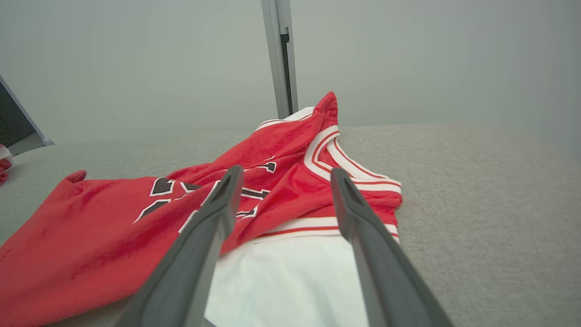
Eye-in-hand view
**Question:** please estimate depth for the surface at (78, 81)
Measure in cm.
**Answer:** 69.4 cm

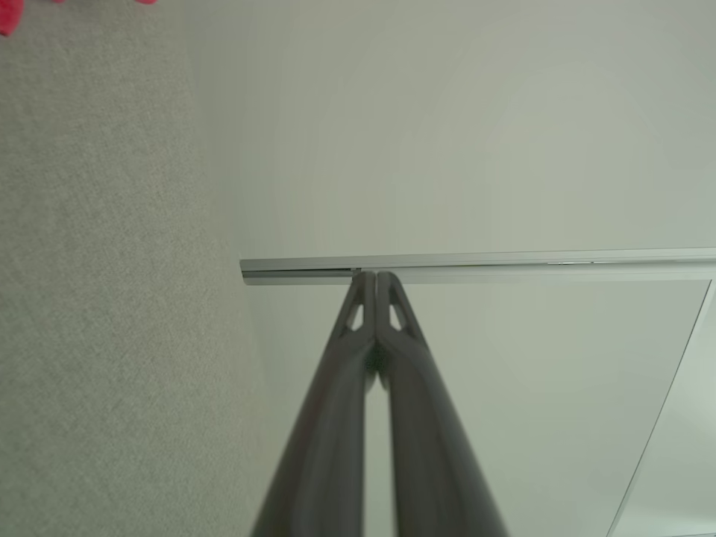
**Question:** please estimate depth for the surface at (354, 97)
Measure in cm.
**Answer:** 52.6 cm

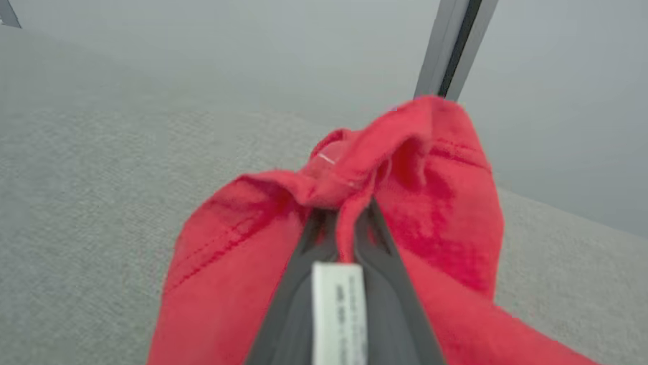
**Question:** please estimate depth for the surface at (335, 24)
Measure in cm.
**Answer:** 51.2 cm

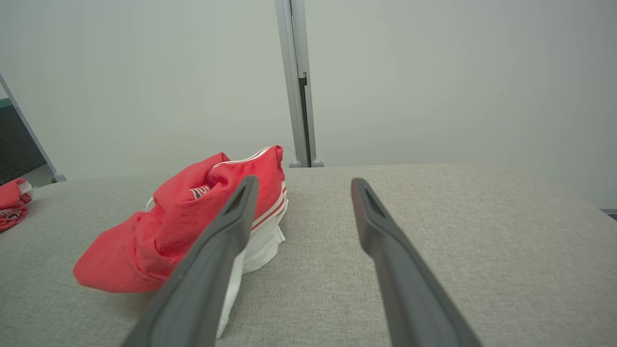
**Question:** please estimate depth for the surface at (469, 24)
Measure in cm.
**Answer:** 52.2 cm

